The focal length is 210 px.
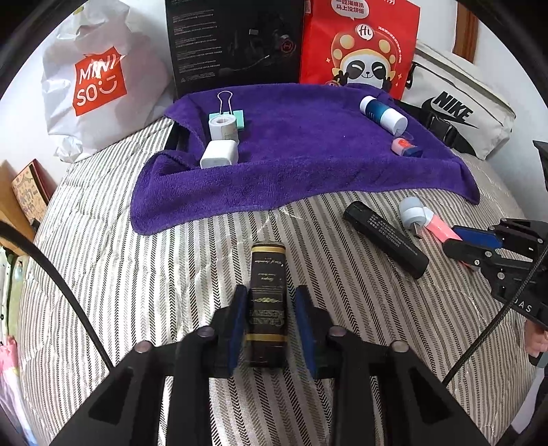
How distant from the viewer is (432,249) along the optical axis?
145 millimetres

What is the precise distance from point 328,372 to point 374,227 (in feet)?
0.372

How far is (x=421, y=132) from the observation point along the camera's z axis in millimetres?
217

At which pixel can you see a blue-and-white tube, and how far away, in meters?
[384, 112], 0.230 meters

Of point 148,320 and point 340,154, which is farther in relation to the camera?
point 340,154

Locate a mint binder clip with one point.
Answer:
(226, 106)

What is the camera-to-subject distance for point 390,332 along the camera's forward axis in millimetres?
110

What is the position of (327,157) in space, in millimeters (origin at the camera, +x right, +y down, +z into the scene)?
(43, -60, 144)

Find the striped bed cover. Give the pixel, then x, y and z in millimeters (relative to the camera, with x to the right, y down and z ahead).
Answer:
(137, 274), at (-99, 27, 132)

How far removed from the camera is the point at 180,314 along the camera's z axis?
119mm

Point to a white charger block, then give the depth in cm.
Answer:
(219,153), 15.7 cm

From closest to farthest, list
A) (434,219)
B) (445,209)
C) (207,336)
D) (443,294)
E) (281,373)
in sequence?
(207,336) → (281,373) → (443,294) → (434,219) → (445,209)

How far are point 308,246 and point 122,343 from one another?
149 millimetres

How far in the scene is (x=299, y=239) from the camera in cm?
14.9

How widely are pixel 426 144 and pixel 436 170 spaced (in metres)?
0.088

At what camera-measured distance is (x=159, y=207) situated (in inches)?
5.45

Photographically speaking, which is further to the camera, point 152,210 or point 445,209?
point 445,209

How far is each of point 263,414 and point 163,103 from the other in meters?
0.401

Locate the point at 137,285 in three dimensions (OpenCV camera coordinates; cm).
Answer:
(-9.6, 3.4, 12.7)

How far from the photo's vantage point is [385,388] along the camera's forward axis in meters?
0.053

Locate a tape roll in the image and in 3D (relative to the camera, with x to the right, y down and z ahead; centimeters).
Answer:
[223,127], at (-4.5, -10.7, 17.9)

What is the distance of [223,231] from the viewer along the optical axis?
15.2 cm
